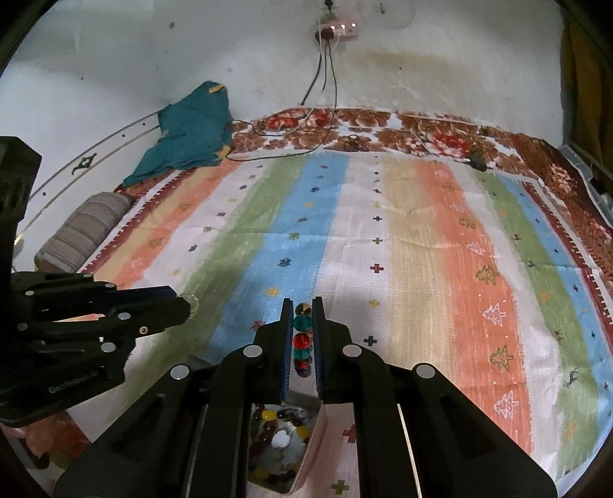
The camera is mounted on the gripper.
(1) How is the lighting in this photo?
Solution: Moderate, dimmer toward the edges
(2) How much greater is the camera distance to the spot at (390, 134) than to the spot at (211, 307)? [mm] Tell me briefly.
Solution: Around 427 millimetres deeper.
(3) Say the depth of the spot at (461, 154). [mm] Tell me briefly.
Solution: Looks like 631 millimetres.
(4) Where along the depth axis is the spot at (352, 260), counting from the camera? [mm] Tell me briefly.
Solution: Its depth is about 359 millimetres.
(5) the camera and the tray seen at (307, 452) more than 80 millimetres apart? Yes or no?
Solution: Yes.
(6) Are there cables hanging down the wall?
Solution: Yes, from the socket
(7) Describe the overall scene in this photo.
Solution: A black gripper reaches over a bed covered with a striped, multicoloured sheet, with a container of beads near its fingers. A dark teal cloth and a grey cushion lie along the left side. Behind the bed is a pale, worn wall with a socket and hanging cables.
